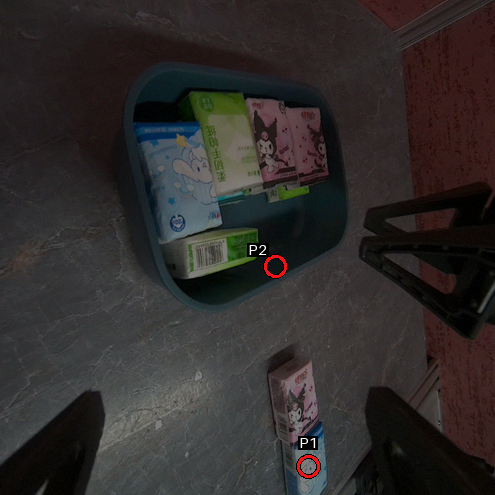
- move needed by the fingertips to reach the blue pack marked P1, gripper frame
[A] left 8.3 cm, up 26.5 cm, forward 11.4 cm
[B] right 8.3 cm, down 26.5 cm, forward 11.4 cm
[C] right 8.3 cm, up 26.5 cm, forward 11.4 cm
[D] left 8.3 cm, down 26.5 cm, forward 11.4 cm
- [B] right 8.3 cm, down 26.5 cm, forward 11.4 cm
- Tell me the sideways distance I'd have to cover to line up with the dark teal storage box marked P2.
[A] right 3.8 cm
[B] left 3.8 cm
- [A] right 3.8 cm
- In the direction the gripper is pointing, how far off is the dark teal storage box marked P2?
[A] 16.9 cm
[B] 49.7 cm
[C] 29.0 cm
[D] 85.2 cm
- [A] 16.9 cm
